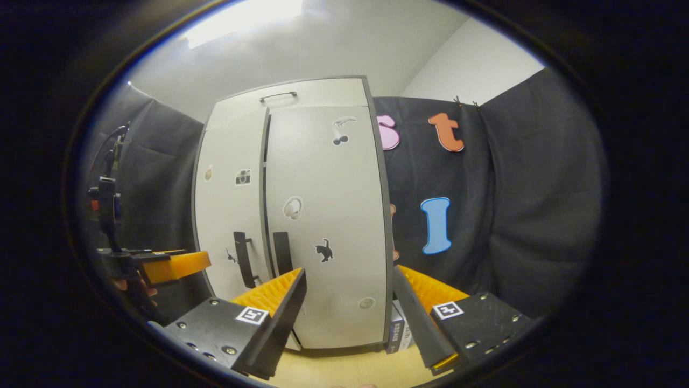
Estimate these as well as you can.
Prompt: the depth at the point at (223, 144), in centimeters? Digits only.
Response: 34.0

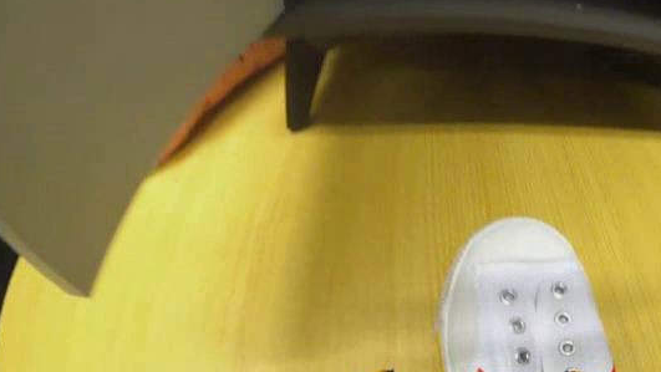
Prompt: the depth at the point at (346, 241), in centimeters? Digits only.
Response: 28.8

